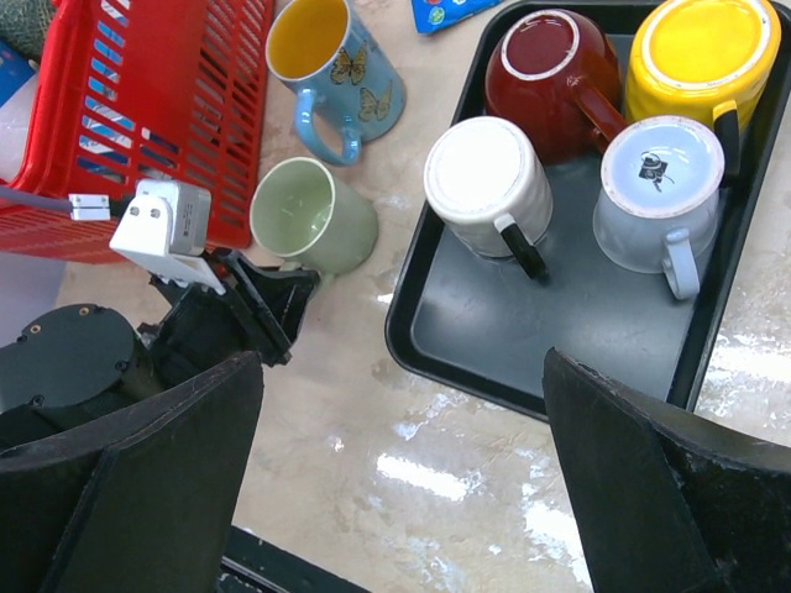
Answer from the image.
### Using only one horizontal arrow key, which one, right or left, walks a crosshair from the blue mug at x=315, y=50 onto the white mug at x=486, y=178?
right

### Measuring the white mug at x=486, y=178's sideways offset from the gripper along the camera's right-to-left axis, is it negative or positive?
negative

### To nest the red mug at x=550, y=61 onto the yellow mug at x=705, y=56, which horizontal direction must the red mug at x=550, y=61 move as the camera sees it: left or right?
right

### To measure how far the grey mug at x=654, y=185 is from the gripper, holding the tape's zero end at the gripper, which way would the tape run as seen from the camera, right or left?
right

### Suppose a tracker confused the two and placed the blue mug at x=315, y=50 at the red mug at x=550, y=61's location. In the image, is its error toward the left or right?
right

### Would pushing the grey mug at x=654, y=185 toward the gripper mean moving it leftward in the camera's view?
yes

